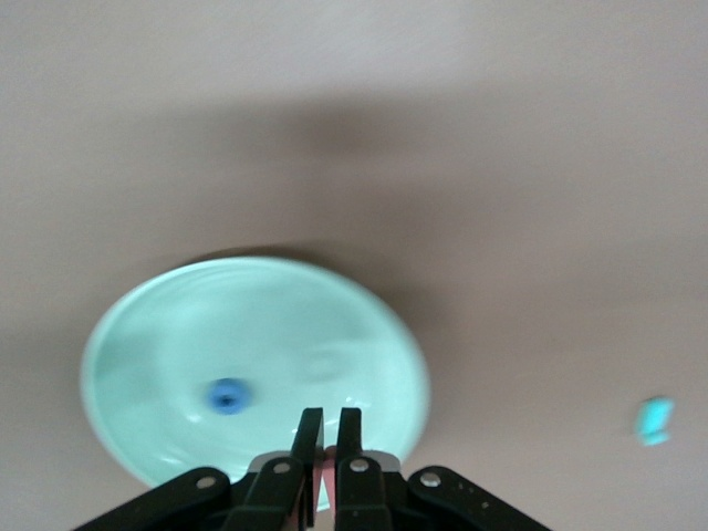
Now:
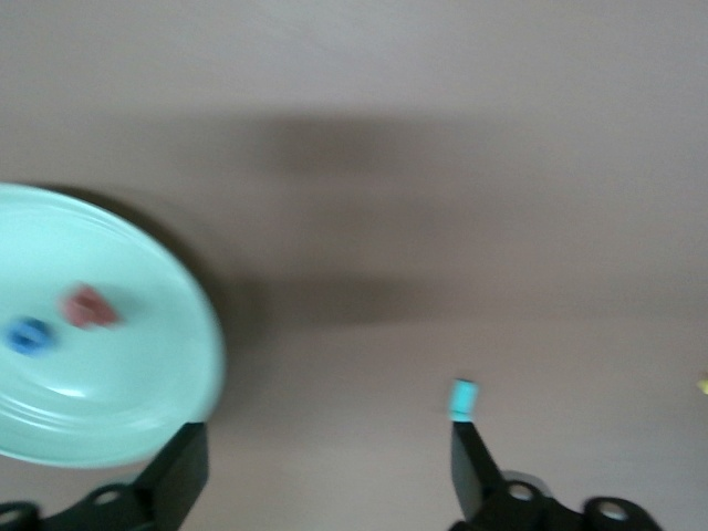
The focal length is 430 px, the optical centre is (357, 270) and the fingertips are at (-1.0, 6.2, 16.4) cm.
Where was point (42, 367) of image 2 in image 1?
[241, 423]
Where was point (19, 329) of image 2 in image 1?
[215, 392]
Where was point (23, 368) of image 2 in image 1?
[225, 429]
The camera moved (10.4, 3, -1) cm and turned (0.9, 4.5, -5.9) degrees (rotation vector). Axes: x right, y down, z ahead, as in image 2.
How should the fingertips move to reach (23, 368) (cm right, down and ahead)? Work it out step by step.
In image 1: (225, 429)
Lens distortion: small
Corrected for the turn = (225, 429) rotated by (-0.9, -4.5, 5.9) degrees = (169, 425)
Parallax in x = 169 - 23 = 146 px
Pixels from centre = 169 - 357 = -188 px
Depth = (focal length * move right - pixels from centre * move ahead) / parallax = (430 * 10.4 - (-188) * (-1)) / 146 = (4472 - 188) / 146 = 4284 / 146 = 29.3 cm
Right of the camera ≈ -23.0 cm
Down from the camera ≈ 6.8 cm
Offset = (right, down, depth) - fingertips = (-23.0, 6.8, 29.3) - (-1.0, 6.2, 16.4) = (-22.0, 0.6, 12.9) cm
If I closed now, would that point be between the fingertips? no
